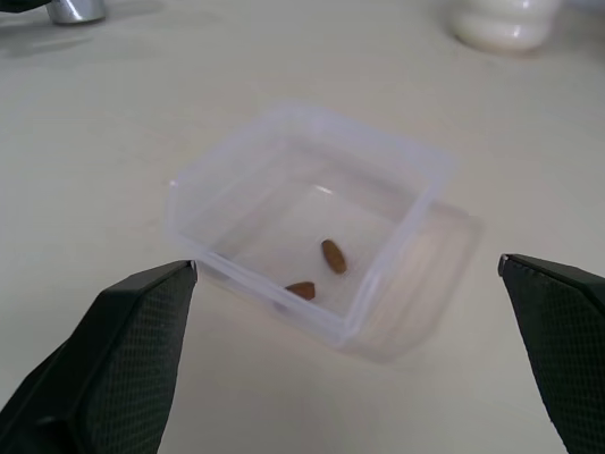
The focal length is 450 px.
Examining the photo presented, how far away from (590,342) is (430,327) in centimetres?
13.2

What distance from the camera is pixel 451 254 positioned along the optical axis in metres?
0.236

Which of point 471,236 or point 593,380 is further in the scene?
point 471,236

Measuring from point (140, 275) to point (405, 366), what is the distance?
4.99 inches

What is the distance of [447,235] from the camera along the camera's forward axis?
24.6 centimetres

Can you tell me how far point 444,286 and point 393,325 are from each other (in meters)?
0.038

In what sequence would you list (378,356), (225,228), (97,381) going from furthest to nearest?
1. (225,228)
2. (378,356)
3. (97,381)

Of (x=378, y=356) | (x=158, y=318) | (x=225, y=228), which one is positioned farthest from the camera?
(x=225, y=228)

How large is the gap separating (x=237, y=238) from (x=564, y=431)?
0.606ft

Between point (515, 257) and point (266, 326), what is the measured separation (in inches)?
4.78

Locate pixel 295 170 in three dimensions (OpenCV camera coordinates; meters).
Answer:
(-0.005, -0.036, 0.284)

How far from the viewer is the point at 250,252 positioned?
233 mm

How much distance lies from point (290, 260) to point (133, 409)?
0.164 meters

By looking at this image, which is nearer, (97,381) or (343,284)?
(97,381)

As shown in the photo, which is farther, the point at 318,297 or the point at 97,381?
the point at 318,297

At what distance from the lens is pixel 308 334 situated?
0.632 ft

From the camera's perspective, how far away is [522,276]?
92mm

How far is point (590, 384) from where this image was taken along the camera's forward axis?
7.0cm

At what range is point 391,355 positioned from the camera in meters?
0.185

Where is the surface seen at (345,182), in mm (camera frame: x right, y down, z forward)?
(26, -28, 278)

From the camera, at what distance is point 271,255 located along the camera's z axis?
23.2cm

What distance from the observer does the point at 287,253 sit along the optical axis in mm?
234

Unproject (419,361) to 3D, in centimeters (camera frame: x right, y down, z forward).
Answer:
(4.8, 5.5, 18.2)
